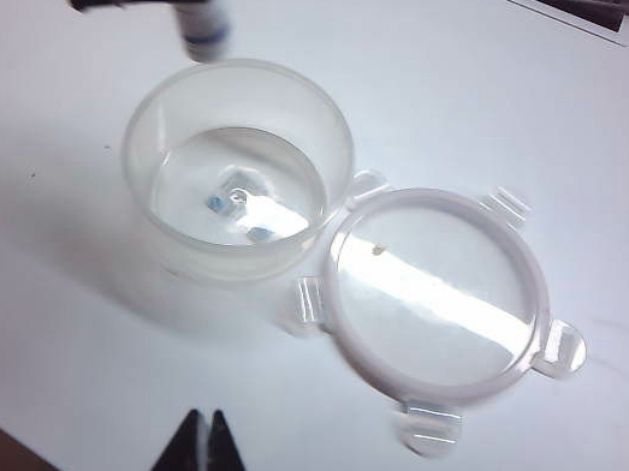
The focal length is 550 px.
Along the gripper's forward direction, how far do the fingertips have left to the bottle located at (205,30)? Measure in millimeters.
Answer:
~252mm
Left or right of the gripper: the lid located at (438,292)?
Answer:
right
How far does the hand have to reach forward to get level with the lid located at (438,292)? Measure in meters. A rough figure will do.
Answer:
~0.24m
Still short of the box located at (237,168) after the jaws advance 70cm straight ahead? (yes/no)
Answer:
no
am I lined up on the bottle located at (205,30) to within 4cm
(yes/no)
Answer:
yes
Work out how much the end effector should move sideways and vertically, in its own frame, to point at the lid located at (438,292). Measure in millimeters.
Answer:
137mm to the right, 180mm down
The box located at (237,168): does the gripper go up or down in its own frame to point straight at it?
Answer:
down
